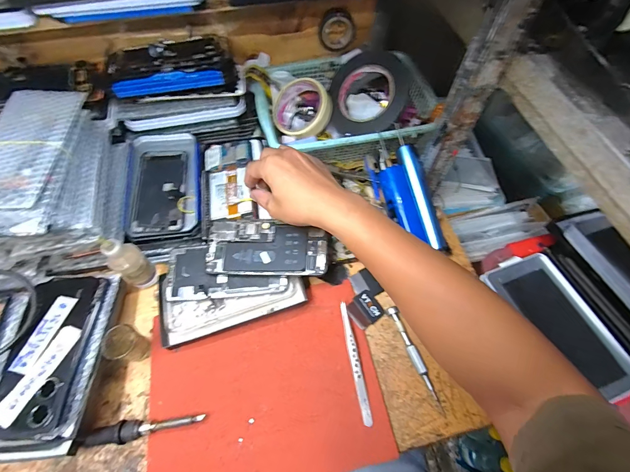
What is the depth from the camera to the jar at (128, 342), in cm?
36.8
